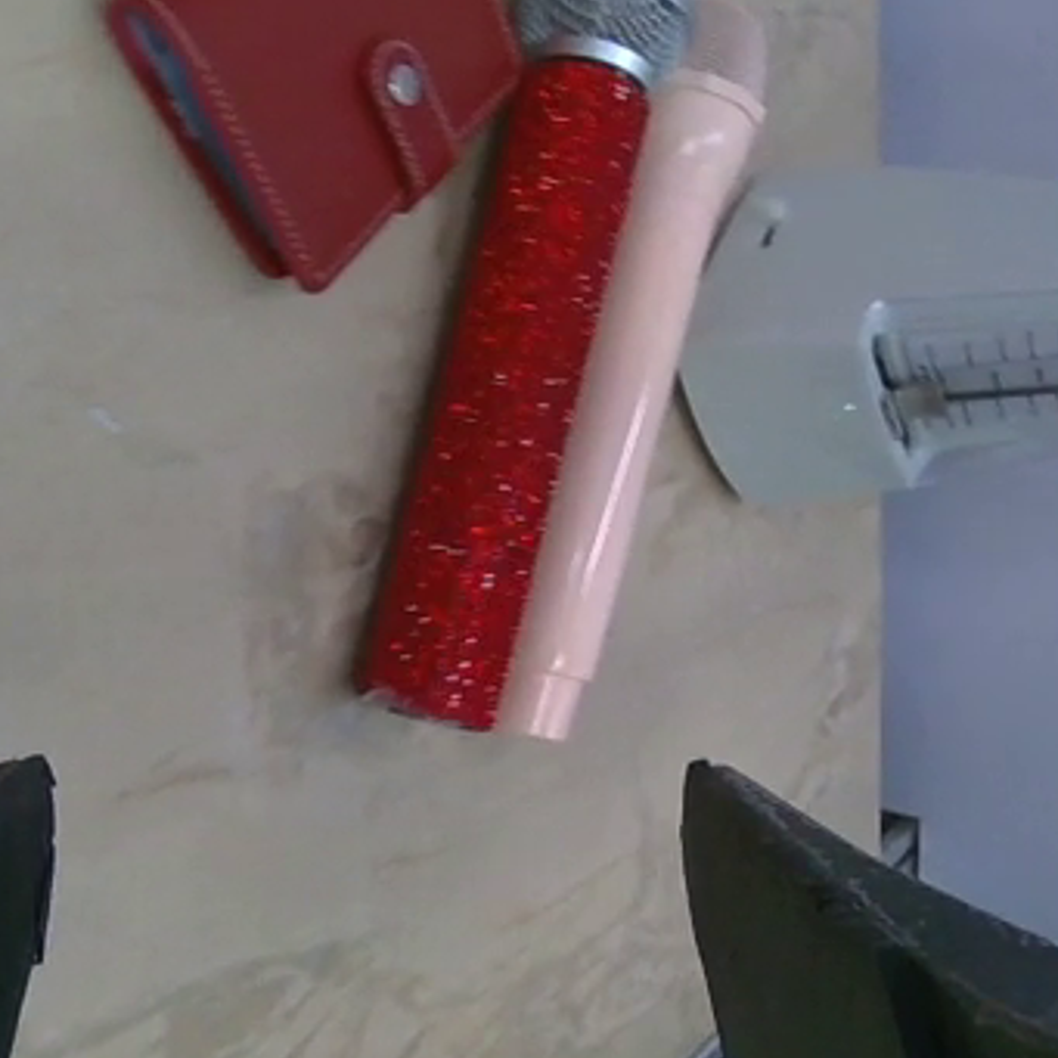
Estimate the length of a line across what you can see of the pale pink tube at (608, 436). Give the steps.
Physical size ≈ 22.8 cm
Endpoints: (520, 730), (738, 11)
Size in the image = √((738 − 520)² + (730 − 11)²) = 751 px
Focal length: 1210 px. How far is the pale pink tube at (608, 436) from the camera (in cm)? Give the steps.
Distance from the camera = focal length × physical size ÷ size in the image = 1210 × 22.8 ÷ 751 = 36.7 cm
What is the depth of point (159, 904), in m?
0.300
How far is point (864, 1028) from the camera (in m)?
0.088
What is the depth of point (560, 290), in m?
0.327
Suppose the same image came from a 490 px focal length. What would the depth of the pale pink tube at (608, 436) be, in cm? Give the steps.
Distance from the camera = focal length × physical size ÷ size in the image = 490 × 22.8 ÷ 751 = 14.9 cm
